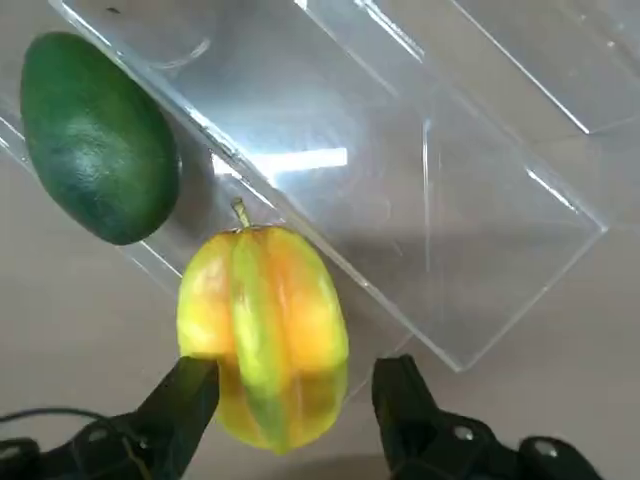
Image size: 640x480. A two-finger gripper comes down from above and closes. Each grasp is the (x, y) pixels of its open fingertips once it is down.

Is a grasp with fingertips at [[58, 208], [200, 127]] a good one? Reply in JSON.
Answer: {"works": true}

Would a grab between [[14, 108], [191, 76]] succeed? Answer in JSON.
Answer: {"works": true}

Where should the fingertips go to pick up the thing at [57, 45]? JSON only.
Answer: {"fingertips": [[26, 164], [186, 79]]}

